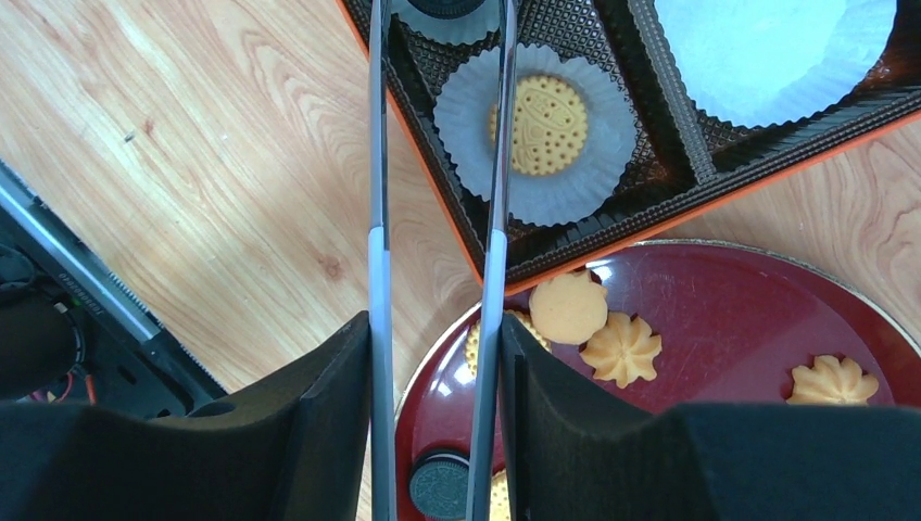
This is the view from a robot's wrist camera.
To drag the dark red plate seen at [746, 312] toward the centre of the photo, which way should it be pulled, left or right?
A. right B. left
B
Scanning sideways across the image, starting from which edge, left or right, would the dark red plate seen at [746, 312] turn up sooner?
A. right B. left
A
